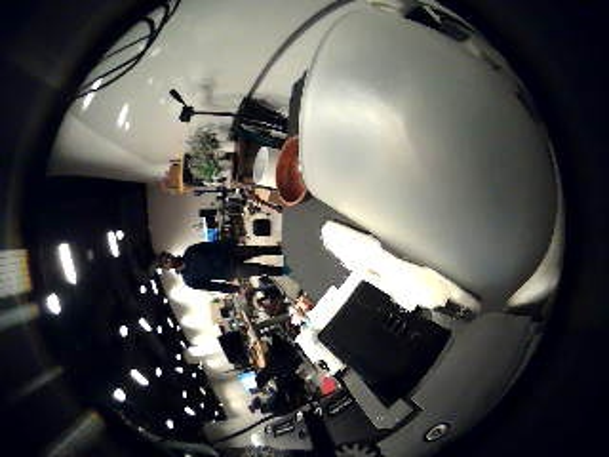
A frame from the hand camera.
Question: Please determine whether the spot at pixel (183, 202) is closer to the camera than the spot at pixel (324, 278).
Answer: no

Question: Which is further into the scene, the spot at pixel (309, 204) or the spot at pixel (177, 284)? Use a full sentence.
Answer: From the camera's viewpoint, the farther of the spot at pixel (309, 204) and the spot at pixel (177, 284) is the spot at pixel (177, 284).

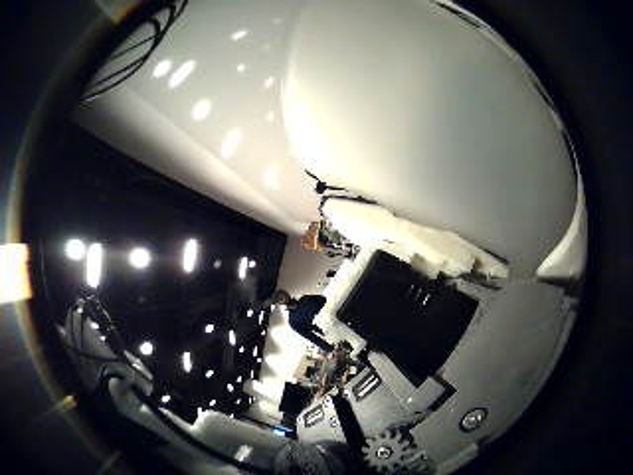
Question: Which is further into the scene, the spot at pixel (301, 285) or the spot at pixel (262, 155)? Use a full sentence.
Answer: From the camera's viewpoint, the farther of the spot at pixel (301, 285) and the spot at pixel (262, 155) is the spot at pixel (301, 285).

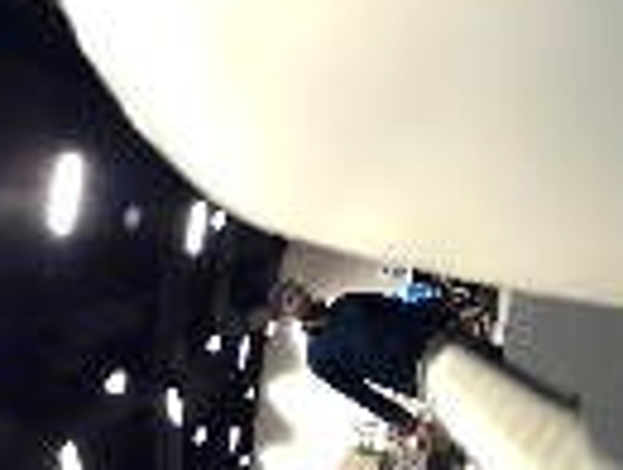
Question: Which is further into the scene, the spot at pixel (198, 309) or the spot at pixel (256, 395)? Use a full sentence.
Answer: From the camera's viewpoint, the farther of the spot at pixel (198, 309) and the spot at pixel (256, 395) is the spot at pixel (256, 395).

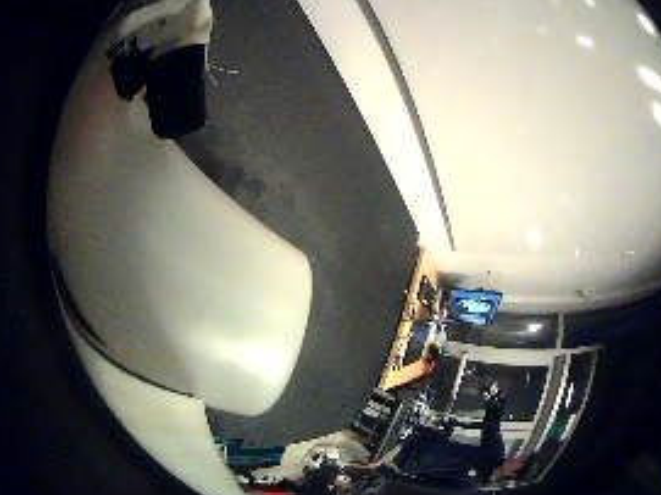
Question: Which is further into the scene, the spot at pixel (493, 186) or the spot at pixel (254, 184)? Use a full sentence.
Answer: From the camera's viewpoint, the farther of the spot at pixel (493, 186) and the spot at pixel (254, 184) is the spot at pixel (493, 186).

